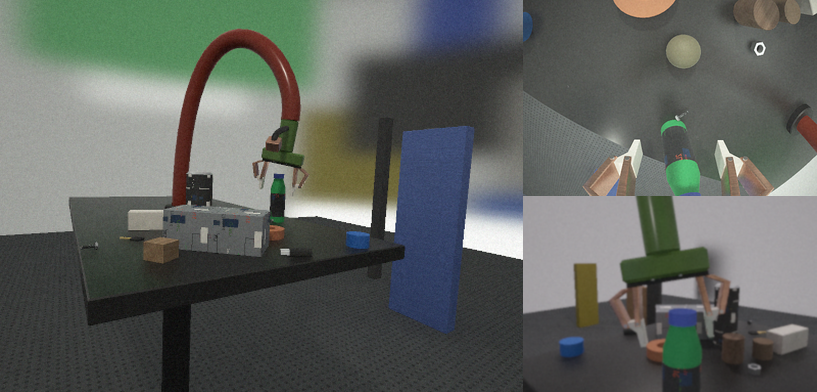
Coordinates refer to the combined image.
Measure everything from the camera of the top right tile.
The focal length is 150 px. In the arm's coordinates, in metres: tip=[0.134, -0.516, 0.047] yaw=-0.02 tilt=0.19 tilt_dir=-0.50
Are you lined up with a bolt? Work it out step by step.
Bolt: at (680, 116)
Going straight down, the gripper lands at: (669, 105)
Error right in the picture ≈ 0.016 m
Error up in the picture ≈ -0.019 m
Picture right, in the arm's axes = (cos(yaw), sin(yaw)) = (cos(-0.02), sin(-0.02)) = (1.000, -0.020)
Picture up, in the arm's axes = (-sin(yaw), cos(yaw)) = (0.020, 1.000)
Move = error right × picture right + error up × picture up = 0.016 × (1.000, -0.020) + (-0.019) × (0.020, 1.000) = (0.016, -0.019) m
Goal = tip + move = (0.134, -0.516) + (0.016, -0.019) = (0.150, -0.535) m
Distance to move = √(0.016² + (-0.019)²) = 0.025 m
Lined up (within 0.02 m)? 0.025 ≥ 0.02, so no
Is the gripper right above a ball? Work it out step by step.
Ball: at (683, 51)
Going straight down, the gripper lands at: (669, 105)
Error right in the picture ≈ 0.012 m
Error up in the picture ≈ 0.087 m
Picture right, in the arm's axes = (cos(yaw), sin(yaw)) = (cos(-0.02), sin(-0.02)) = (1.000, -0.020)
Picture up, in the arm's axes = (-sin(yaw), cos(yaw)) = (0.020, 1.000)
Move = error right × picture right + error up × picture up = 0.012 × (1.000, -0.020) + 0.087 × (0.020, 1.000) = (0.014, 0.087) m
Goal = tip + move = (0.134, -0.516) + (0.014, 0.087) = (0.148, -0.429) m
Distance to move = √(0.014² + 0.087²) = 0.088 m
Lined up (within 0.02 m)? 0.088 ≥ 0.02, so no
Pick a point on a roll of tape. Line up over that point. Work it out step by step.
Roll of tape: at (643, 6)
Going straight down, the gripper lands at: (669, 105)
Error right in the picture ≈ -0.026 m
Error up in the picture ≈ 0.138 m
Picture right, in the arm's axes = (cos(yaw), sin(yaw)) = (cos(-0.02), sin(-0.02)) = (1.000, -0.020)
Picture up, in the arm's axes = (-sin(yaw), cos(yaw)) = (0.020, 1.000)
Move = error right × picture right + error up × picture up = -0.026 × (1.000, -0.020) + 0.138 × (0.020, 1.000) = (-0.023, 0.139) m
Goal = tip + move = (0.134, -0.516) + (-0.023, 0.139) = (0.111, -0.377) m
Distance to move = √((-0.023)² + 0.139²) = 0.141 m
Lined up before the move (within 0.02 m)? 0.141 ≥ 0.02, so no
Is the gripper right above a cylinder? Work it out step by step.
Cylinder: at (757, 13)
Going straight down, the gripper lands at: (669, 105)
Error right in the picture ≈ 0.090 m
Error up in the picture ≈ 0.137 m
Picture right, in the arm's axes = (cos(yaw), sin(yaw)) = (cos(-0.02), sin(-0.02)) = (1.000, -0.020)
Picture up, in the arm's axes = (-sin(yaw), cos(yaw)) = (0.020, 1.000)
Move = error right × picture right + error up × picture up = 0.090 × (1.000, -0.020) + 0.137 × (0.020, 1.000) = (0.093, 0.135) m
Goal = tip + move = (0.134, -0.516) + (0.093, 0.135) = (0.227, -0.381) m
Distance to move = √(0.093² + 0.135²) = 0.164 m
Lined up (within 0.02 m)? 0.164 ≥ 0.02, so no
